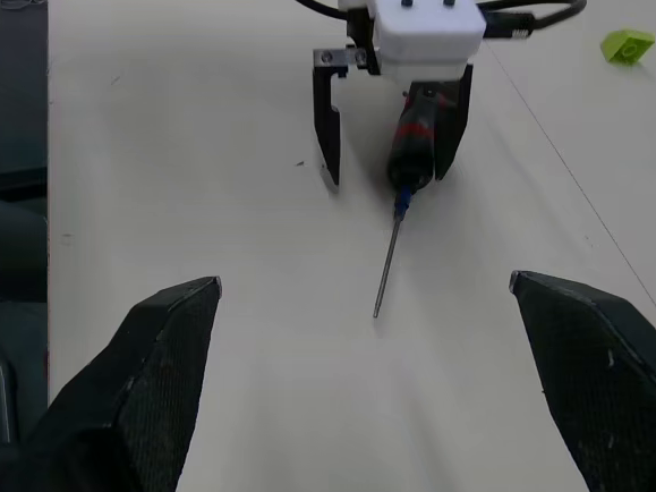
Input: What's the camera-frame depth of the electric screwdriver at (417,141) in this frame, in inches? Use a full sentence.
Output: The image puts the electric screwdriver at (417,141) at a depth of 11.2 inches.
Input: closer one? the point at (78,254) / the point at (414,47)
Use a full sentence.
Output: In the comparison between the point at (78,254) and the point at (414,47), the closer to the camera is the point at (414,47).
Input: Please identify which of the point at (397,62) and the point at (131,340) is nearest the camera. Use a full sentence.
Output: Weighing the point at (397,62) against the point at (131,340) for camera distance, the nearer is the point at (131,340).
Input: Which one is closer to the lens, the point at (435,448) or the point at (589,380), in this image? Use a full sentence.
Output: Between the point at (435,448) and the point at (589,380), the lens is nearest to the point at (589,380).
